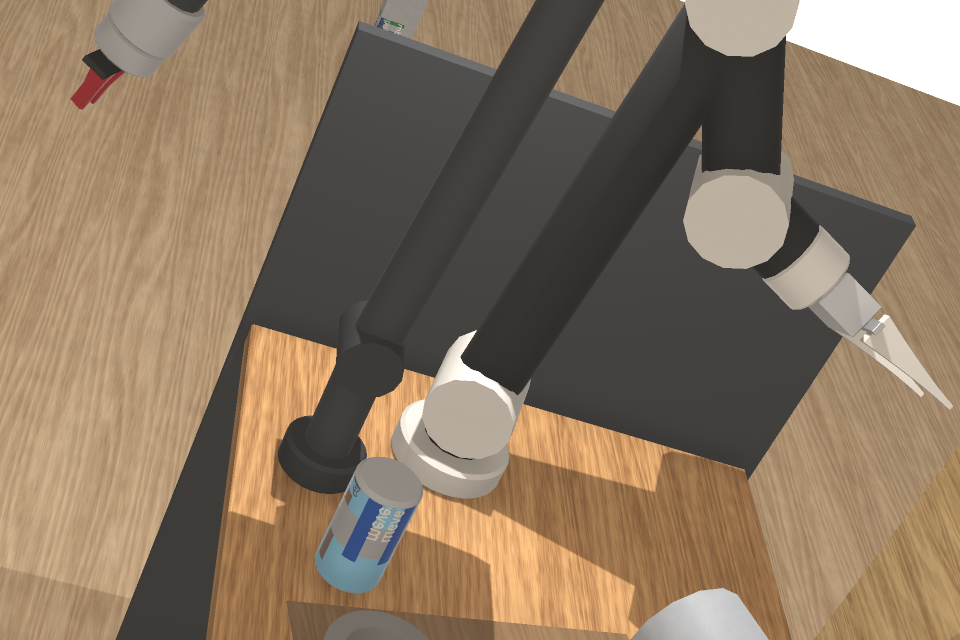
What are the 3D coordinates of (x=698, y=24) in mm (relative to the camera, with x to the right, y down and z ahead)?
(187, -253, 1346)

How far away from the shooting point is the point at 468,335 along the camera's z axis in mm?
1661

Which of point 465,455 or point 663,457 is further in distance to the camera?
point 663,457

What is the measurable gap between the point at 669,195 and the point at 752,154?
26.1 centimetres

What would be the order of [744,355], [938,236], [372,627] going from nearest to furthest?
[372,627] → [744,355] → [938,236]

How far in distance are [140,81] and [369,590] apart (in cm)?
257.2

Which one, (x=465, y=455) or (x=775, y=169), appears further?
(x=465, y=455)

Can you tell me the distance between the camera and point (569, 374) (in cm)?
180.6

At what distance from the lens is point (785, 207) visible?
1.418m

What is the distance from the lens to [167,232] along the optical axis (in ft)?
10.982

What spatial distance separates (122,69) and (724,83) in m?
0.519

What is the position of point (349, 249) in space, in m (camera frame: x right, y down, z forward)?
(-0.141, -0.076, 1.694)

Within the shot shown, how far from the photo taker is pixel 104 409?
283.3 centimetres

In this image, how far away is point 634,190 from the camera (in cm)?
145.3

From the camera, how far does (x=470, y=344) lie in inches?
63.13

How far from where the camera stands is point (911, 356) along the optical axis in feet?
4.839

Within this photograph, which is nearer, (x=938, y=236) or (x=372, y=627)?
(x=372, y=627)

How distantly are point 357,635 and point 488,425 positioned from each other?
29.6 cm

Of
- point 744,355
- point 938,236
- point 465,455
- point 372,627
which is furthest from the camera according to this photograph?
point 938,236

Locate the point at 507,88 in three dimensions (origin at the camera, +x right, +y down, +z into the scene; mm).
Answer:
(23, -197, 1336)

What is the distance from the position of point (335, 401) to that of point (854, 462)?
2.427 m

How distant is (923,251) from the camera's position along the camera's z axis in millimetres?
4862

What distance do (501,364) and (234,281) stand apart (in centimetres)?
181.5
